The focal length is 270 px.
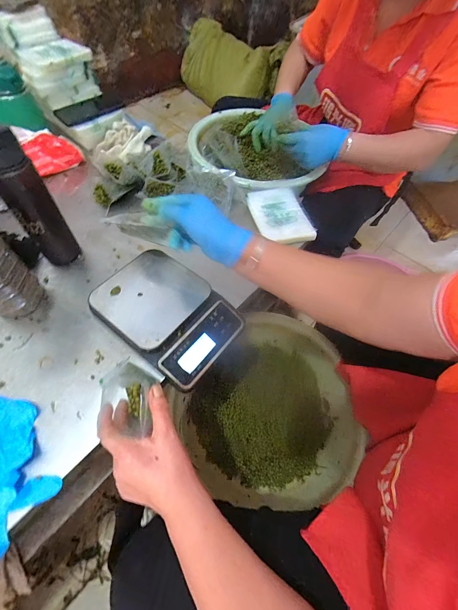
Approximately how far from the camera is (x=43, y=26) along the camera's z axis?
651 mm

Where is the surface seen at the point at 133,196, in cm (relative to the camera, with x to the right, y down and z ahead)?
(-20.5, -23.4, 57.8)

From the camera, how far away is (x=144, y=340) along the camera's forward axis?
1.226 ft

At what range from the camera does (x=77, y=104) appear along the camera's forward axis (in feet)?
2.250

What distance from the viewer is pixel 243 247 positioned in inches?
14.02

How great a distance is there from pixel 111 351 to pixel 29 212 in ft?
0.810

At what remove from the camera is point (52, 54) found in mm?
640

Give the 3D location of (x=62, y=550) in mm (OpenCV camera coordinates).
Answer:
(-375, 553, 602)

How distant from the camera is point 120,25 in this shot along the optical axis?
138.7cm

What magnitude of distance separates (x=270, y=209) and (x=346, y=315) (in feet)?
1.025

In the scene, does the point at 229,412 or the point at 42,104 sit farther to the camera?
the point at 42,104

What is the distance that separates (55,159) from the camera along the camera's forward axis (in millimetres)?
618

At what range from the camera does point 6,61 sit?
0.573m

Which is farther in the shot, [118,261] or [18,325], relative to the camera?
[118,261]

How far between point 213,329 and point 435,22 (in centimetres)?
76.9

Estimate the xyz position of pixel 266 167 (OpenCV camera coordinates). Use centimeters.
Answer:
(10.3, -38.0, 73.9)

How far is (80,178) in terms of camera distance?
0.669m

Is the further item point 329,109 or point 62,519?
point 329,109

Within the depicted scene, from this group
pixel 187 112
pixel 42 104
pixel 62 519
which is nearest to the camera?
pixel 62 519

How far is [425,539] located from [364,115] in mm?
819

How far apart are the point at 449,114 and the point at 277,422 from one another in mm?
752

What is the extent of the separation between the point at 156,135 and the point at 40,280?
1.636ft

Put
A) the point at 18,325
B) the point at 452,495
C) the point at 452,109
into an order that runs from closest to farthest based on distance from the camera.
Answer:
the point at 452,495
the point at 18,325
the point at 452,109
